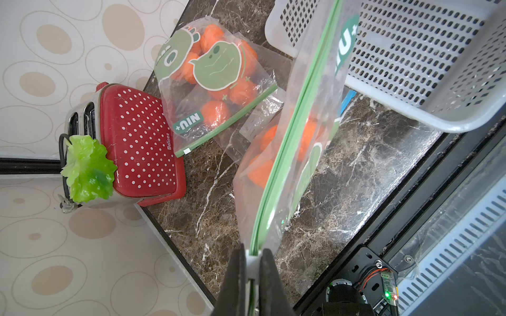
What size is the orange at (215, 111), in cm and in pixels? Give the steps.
Physical size ≈ 5.8 cm
Opposite edges: (203, 120), (226, 105)
Size in pixels = √((226 - 203)² + (120 - 105)²) = 27 px
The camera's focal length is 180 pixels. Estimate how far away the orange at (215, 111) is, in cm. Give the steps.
Depth = focal length · physical size / size in pixels = 180 · 5.8 / 27 = 38.7 cm
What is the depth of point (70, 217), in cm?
46.9
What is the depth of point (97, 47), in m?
0.48
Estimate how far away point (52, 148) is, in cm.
52.6
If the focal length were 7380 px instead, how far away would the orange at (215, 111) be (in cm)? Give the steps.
Depth = focal length · physical size / size in pixels = 7380 · 5.8 / 27 = 1585.3 cm
